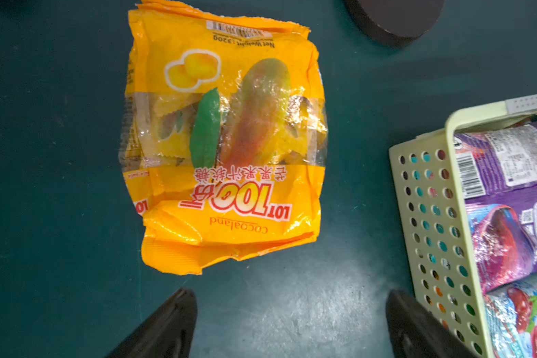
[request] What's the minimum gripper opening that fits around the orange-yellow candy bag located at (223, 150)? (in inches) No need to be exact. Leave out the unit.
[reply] 6
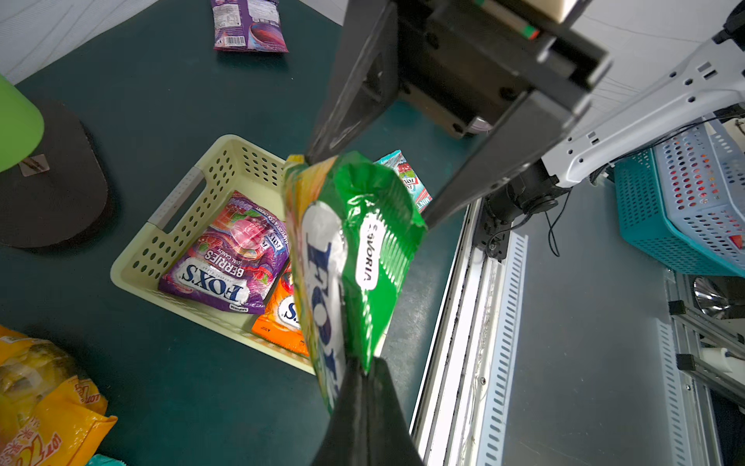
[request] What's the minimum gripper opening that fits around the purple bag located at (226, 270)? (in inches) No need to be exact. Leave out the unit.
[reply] 4
